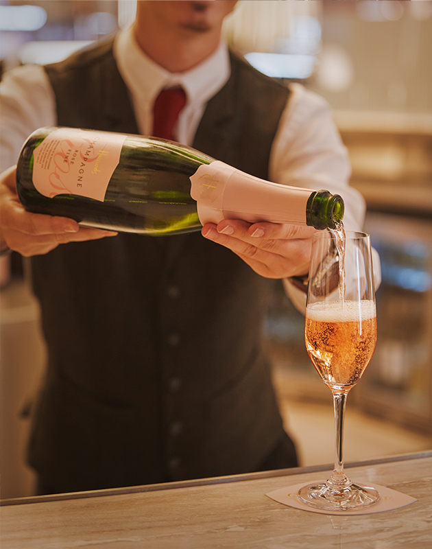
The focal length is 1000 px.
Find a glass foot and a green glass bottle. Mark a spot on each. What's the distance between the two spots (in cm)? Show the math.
Glass foot: at (338, 496), depth ≈ 78.2 cm
Green glass bottle: at (153, 184), depth ≈ 93.4 cm
Gap across the image ≈ 30.1 cm
Depth gap = 93.4 - 78.2 = 15.2 cm
Straight-line distance = sqrt(gap across the image^2 + depth gap^2) = sqrt(30.1^2 + 15.2^2) = 33.7 cm
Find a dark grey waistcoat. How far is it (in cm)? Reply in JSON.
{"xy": [156, 316], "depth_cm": 120.4}
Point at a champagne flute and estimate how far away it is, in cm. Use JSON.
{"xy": [339, 345], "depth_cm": 79.2}
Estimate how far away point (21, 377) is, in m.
1.658
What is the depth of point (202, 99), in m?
1.208
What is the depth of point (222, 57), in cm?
121.6
